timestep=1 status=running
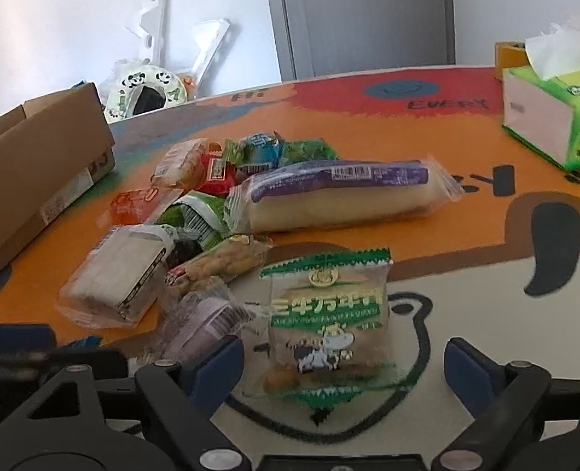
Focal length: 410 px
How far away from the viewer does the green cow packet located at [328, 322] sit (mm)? 159 millimetres
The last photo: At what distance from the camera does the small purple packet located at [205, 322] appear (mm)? 159 millimetres
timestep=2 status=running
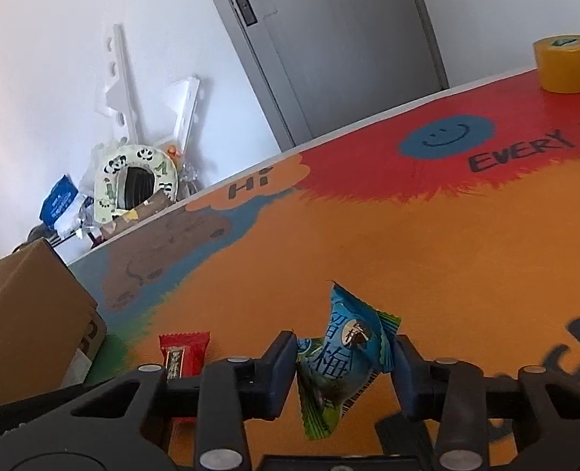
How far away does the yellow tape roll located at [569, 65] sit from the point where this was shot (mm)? 318 millimetres
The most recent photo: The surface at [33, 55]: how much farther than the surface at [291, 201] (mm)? 1186 millimetres
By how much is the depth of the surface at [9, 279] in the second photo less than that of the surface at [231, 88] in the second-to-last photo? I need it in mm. 1706 millimetres
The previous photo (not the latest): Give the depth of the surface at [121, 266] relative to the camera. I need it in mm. 214 millimetres
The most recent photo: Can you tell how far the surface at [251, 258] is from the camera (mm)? 324 millimetres
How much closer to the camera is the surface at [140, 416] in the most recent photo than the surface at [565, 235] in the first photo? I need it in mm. 129 millimetres
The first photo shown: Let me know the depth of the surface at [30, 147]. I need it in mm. 304 millimetres
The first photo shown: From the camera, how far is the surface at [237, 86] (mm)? 1938 millimetres
